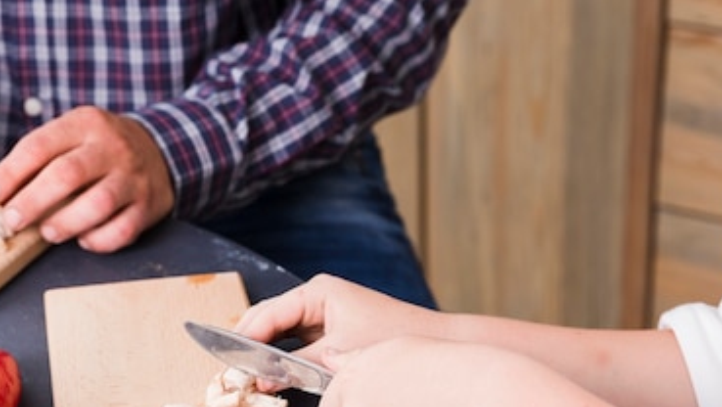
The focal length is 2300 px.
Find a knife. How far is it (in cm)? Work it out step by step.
Position in the image: (261, 359)
Opposite edges: (184, 327), (327, 386)
Size in pixels = √((327 - 184)² + (386 - 327)²) = 155 px
Real size ≈ 7.9 cm
Distance = focal length · real size / size in pixels = 2300 · 7.9 / 155 = 117.2 cm
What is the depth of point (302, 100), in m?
1.554
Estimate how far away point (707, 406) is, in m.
1.188
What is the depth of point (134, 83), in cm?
161.5
